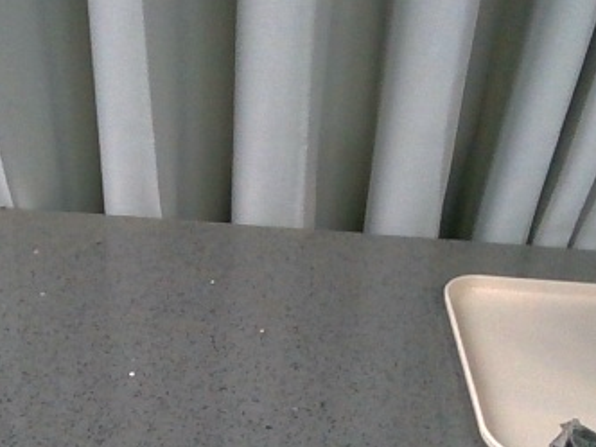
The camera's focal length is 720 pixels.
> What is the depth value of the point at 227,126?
approximately 69.1 cm
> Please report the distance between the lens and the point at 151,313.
approximately 54.7 cm
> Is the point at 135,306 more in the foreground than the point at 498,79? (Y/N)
Y
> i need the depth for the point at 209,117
approximately 68.6 cm
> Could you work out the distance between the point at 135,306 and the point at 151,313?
approximately 1.8 cm
